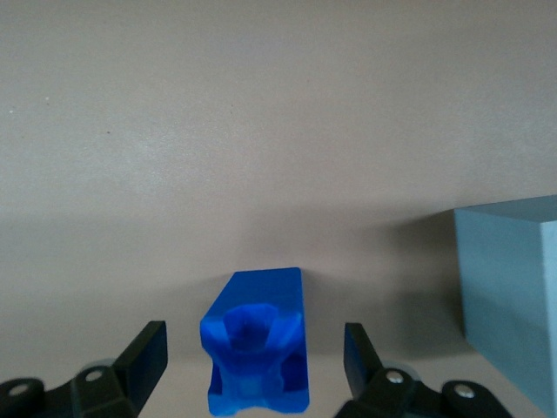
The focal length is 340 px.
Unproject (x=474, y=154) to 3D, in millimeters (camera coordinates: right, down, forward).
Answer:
(123, -35, 213)

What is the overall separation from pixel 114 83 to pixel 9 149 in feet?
0.280

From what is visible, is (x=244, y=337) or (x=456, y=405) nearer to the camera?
(x=456, y=405)

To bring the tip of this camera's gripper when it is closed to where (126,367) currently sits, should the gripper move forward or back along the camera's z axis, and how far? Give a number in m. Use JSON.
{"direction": "back", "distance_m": 0.050}

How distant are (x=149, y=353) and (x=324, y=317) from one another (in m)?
0.128

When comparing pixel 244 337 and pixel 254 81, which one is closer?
pixel 244 337

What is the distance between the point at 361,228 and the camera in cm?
21.8

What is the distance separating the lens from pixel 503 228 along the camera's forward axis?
166 mm

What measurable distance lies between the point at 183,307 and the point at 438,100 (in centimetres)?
21.5

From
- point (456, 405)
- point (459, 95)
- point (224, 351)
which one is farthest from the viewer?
point (459, 95)

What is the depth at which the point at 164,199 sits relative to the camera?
0.728 ft

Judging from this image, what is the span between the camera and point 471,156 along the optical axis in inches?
8.38

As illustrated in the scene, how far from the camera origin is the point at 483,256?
18.8 centimetres

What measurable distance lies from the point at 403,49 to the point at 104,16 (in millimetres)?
193

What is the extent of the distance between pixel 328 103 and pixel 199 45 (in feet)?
0.297

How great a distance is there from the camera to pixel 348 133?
215mm

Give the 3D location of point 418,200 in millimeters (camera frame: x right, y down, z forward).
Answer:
(88, -6, 216)

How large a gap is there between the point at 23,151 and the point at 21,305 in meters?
0.106

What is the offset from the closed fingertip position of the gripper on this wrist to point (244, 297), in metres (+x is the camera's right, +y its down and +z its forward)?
(-0.009, -0.009, 0.013)

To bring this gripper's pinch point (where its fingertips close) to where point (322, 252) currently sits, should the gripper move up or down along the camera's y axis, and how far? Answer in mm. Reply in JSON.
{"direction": "up", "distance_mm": 25}

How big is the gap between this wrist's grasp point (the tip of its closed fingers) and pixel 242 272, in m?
0.069

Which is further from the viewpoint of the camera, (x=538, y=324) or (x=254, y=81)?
(x=254, y=81)

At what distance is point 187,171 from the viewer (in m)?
0.220

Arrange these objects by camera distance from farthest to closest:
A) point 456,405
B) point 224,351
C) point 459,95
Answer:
point 459,95 → point 224,351 → point 456,405

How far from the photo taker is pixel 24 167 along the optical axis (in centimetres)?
22.4

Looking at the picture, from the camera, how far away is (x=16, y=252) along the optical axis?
22.8 centimetres

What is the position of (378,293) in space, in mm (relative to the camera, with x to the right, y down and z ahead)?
(63, 55, 221)
